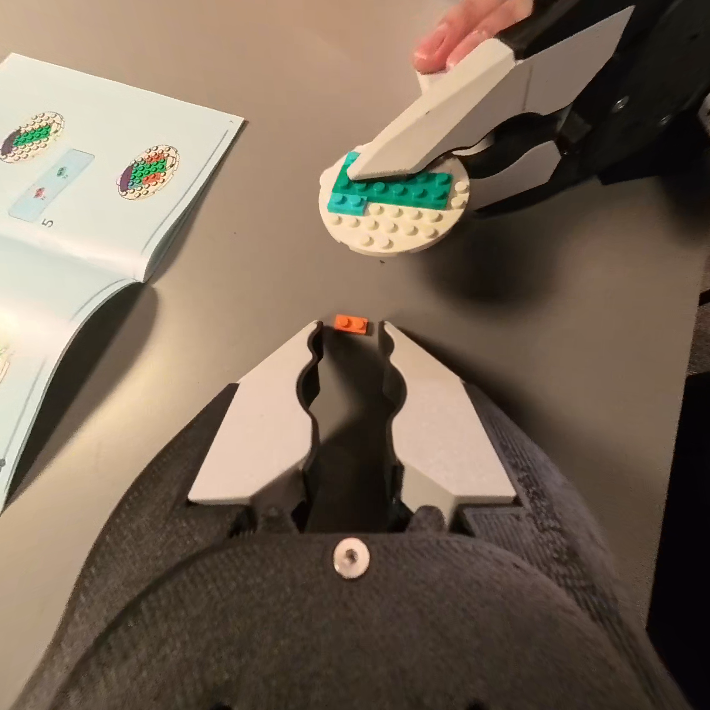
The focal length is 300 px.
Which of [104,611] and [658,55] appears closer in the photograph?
[104,611]

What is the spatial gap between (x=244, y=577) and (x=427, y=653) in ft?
0.095

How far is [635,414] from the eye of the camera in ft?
0.479

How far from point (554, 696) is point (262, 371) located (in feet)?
0.301

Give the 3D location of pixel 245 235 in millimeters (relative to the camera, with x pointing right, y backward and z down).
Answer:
(-62, -170, -68)

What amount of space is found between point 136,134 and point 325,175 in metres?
0.147

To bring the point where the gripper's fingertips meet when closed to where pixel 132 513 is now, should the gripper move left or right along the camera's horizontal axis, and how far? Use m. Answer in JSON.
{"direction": "left", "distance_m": 0.045}

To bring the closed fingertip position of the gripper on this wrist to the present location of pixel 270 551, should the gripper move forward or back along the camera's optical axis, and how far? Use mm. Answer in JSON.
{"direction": "back", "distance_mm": 101}

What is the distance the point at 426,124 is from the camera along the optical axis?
109 mm

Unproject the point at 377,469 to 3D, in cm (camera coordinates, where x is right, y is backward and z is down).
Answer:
(1.0, -13.7, 5.3)

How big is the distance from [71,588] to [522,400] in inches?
8.37

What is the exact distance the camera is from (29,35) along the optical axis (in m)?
0.210

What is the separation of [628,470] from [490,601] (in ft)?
0.467

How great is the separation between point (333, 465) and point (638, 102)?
0.671 feet

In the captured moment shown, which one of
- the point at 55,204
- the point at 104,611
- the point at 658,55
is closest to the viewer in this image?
the point at 104,611

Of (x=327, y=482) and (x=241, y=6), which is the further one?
(x=241, y=6)

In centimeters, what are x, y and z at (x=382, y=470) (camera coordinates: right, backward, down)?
(1.3, -13.7, 5.3)

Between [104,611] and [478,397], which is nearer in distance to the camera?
[104,611]

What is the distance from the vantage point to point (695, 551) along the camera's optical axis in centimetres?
14.3

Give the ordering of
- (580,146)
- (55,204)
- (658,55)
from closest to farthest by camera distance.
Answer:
1. (658,55)
2. (580,146)
3. (55,204)

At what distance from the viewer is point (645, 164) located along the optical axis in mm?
177

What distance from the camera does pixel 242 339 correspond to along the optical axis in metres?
0.153

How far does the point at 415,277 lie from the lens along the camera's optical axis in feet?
0.541

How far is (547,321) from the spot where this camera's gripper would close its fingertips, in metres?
0.103

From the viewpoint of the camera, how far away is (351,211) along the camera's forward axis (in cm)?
12.3

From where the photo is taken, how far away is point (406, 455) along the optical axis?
0.072 meters

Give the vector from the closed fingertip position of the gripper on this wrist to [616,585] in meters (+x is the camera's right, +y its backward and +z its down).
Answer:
(0.044, 0.101, 0.055)
